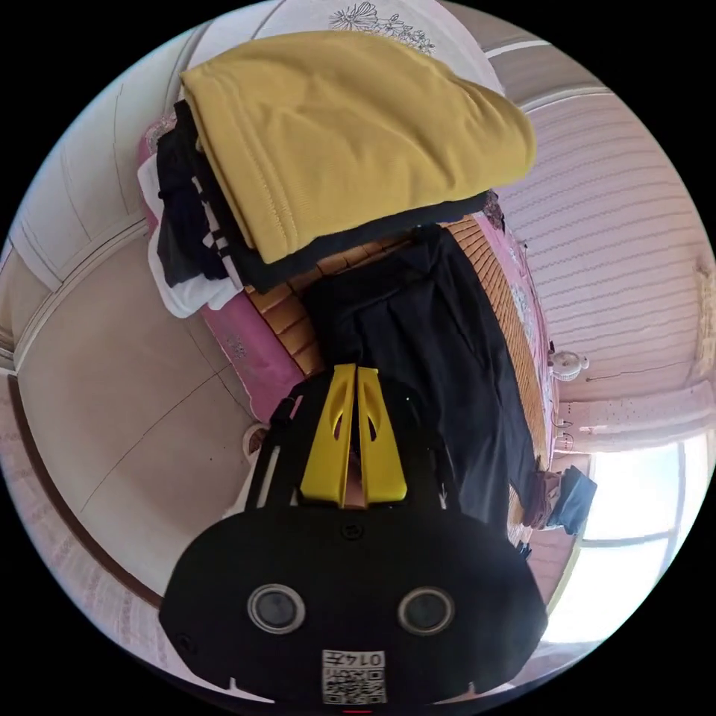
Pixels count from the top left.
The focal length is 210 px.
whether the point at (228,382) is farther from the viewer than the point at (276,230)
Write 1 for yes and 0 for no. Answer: 1
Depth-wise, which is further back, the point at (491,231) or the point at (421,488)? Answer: point at (491,231)
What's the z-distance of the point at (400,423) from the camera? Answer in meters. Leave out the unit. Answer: 0.085
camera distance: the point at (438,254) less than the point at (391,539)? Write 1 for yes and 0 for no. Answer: 0
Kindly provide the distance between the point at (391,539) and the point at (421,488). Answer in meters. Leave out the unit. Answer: 0.022
